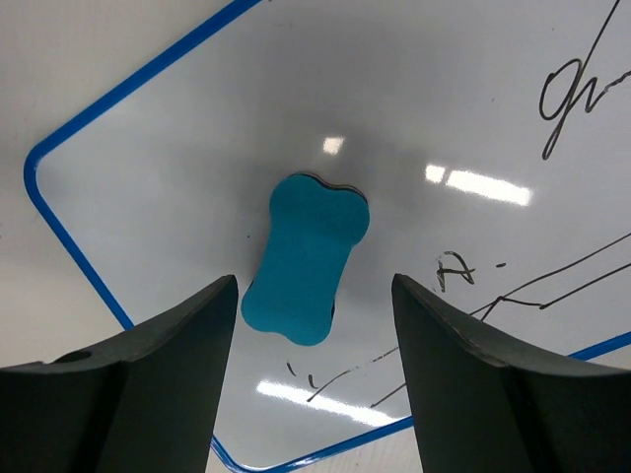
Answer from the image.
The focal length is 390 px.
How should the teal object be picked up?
Grip it across its narrow middle.
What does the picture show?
A gripper's two dark fingers are over a blue-edged whiteboard with black marker writing and a teal, bone-shaped object lying on it.
Work out how far the point at x=215, y=268 is from the camera's viewpoint. I need it in meters.
0.189
Please tell me the depth of the blue eraser at x=305, y=258 as seen from the camera. I need it in meters.
0.169
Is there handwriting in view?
Yes, black marks on the board.
